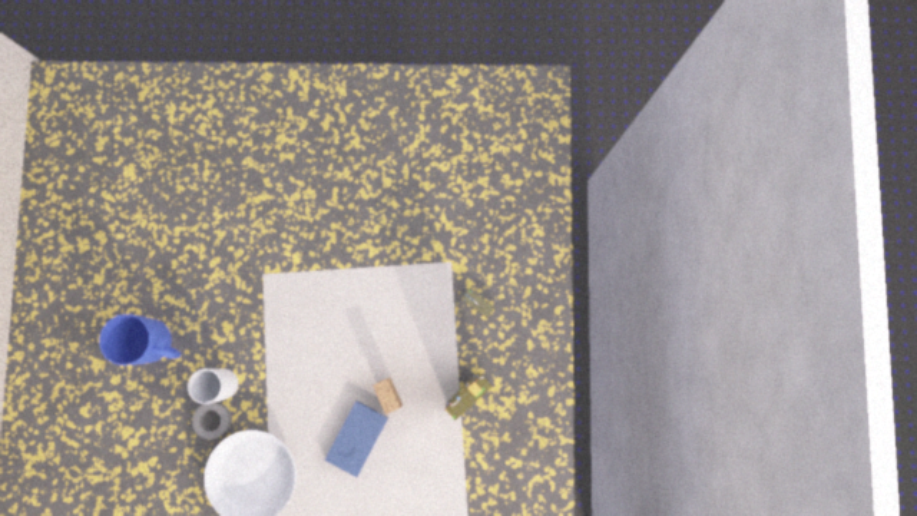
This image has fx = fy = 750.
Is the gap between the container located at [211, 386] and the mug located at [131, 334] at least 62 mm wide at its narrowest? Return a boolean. False
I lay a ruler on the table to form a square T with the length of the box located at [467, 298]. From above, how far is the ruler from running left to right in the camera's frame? Approximately 55 degrees
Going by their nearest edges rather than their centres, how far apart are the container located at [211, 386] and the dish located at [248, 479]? Approximately 54 mm
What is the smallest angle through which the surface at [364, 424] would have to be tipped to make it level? Approximately 0 degrees
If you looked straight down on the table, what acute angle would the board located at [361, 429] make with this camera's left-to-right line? Approximately 62 degrees
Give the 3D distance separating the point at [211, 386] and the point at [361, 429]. Approximately 242 mm
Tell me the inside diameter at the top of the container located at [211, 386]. Approximately 46 mm
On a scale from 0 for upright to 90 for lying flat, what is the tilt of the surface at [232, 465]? Approximately 89 degrees
